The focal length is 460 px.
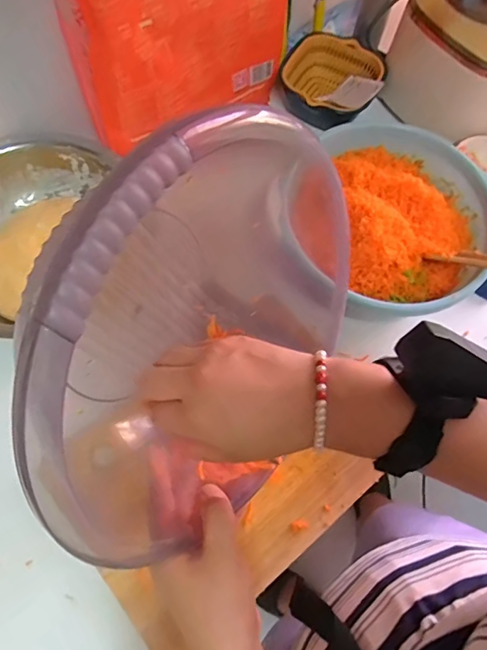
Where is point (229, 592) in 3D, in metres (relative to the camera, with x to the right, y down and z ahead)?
(-0.009, 0.179, 0.310)

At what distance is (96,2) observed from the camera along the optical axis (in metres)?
0.475

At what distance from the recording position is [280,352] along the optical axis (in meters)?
0.315

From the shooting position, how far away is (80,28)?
1.717 feet

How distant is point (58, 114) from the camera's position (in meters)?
0.671

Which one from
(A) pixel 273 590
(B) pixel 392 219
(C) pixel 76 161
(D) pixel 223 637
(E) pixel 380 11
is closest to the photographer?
(D) pixel 223 637

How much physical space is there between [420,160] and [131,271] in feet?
1.556

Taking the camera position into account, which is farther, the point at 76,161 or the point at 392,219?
the point at 76,161

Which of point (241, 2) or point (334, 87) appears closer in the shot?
point (241, 2)

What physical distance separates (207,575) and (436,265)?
1.532ft

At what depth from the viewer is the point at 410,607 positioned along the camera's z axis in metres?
0.362

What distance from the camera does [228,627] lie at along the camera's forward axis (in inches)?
11.89

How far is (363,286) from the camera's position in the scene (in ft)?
1.877

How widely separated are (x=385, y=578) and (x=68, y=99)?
71.0 cm

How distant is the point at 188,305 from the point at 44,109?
0.455 m

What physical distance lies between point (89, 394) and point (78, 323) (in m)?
0.174

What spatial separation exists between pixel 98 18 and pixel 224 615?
1.851 ft

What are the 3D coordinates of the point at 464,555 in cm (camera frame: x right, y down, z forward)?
(19.5, 20.3, 40.7)

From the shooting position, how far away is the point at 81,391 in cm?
34.4

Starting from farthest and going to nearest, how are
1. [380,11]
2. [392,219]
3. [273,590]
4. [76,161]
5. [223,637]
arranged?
[273,590] > [380,11] > [76,161] > [392,219] > [223,637]

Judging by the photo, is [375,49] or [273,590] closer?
[375,49]

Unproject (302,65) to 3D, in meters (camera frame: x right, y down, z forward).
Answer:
(0.096, -0.428, 0.764)

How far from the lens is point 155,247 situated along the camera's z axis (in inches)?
14.09
